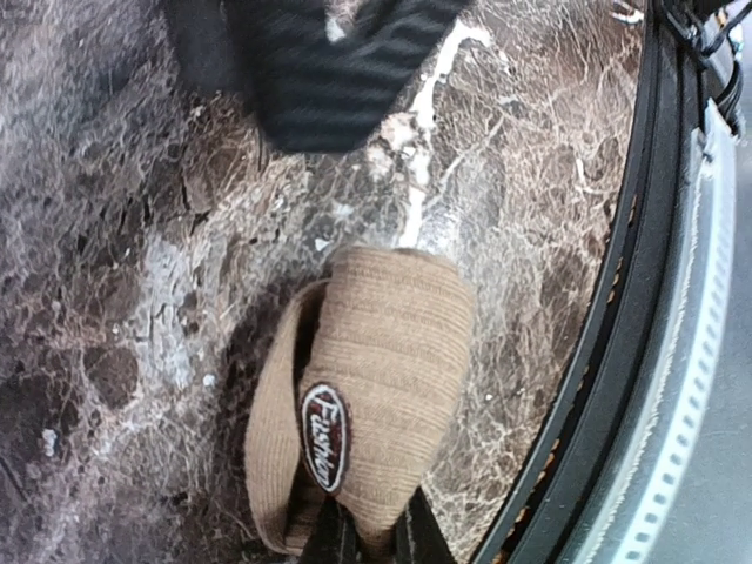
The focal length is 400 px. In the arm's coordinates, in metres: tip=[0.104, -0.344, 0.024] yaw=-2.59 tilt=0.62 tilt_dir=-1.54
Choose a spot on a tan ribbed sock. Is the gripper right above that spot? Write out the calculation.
Tan ribbed sock: pixel (388, 376)
Spot straight below the gripper: (353, 472)
Offset right in the image ≈ -0.003 m
Offset up in the image ≈ 0.033 m
Image right, in the arm's axes = (cos(yaw), sin(yaw)) = (cos(-2.59), sin(-2.59)) = (-0.852, -0.524)
Image up, in the arm's axes = (-sin(yaw), cos(yaw)) = (0.524, -0.852)
Move = offset right × image right + offset up × image up = -0.003 × (-0.852, -0.524) + 0.033 × (0.524, -0.852) = (0.020, -0.027) m
Goal = tip + move = (0.104, -0.344) + (0.020, -0.027) = (0.124, -0.371) m
Length of the move = √(0.020² + (-0.027)²) = 0.034 m
Lined up (within 0.02 m)? 0.034 ≥ 0.02, so no
